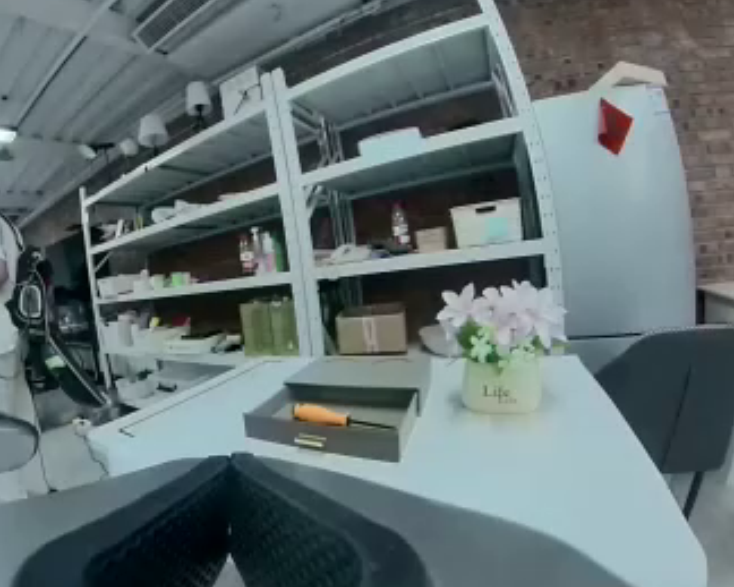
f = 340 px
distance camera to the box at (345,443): 1.4ft.
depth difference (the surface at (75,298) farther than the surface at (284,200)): 3.7ft.
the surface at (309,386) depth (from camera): 2.0ft.
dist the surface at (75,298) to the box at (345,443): 12.0ft.
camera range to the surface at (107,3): 3.9ft.
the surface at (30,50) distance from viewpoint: 4.3ft.
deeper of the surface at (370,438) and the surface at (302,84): The surface at (302,84).
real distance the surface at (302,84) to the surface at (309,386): 4.6ft.
